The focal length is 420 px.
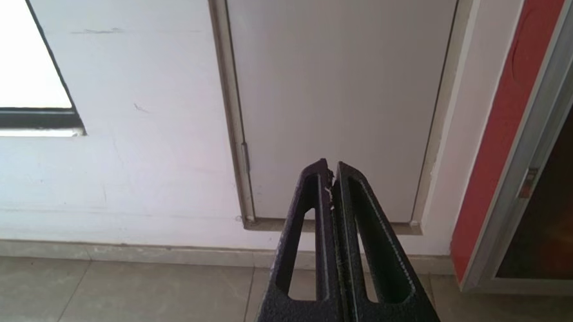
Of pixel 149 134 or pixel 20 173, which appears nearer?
pixel 149 134

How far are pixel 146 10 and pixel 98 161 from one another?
498mm

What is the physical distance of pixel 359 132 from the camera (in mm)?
1123

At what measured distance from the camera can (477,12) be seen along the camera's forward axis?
887mm

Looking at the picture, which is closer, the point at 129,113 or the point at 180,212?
the point at 129,113

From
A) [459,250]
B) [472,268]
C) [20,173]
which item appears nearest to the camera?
[472,268]

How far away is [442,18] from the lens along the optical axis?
931mm

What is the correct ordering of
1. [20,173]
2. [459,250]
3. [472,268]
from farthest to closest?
1. [20,173]
2. [459,250]
3. [472,268]

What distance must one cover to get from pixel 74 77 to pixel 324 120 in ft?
2.112

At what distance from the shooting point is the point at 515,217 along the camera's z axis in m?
0.965

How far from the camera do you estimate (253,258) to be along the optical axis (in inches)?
55.53

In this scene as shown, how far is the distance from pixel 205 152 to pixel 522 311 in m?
1.066

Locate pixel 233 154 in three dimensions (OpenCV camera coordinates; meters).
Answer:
(-0.147, -0.016, 1.168)

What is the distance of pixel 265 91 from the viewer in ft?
3.544

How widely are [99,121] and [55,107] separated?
0.179 m

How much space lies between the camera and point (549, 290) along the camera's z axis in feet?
3.649

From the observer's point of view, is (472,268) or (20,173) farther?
(20,173)

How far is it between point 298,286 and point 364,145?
54.6cm

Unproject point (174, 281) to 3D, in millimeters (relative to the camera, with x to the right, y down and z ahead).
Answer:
(-380, 409, 1407)

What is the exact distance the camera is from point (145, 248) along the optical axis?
1437mm

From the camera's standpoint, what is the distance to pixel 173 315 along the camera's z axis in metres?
1.300

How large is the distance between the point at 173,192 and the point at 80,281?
50.9cm

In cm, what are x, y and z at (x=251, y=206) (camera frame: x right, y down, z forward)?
(-11.2, 14.4, 132.6)
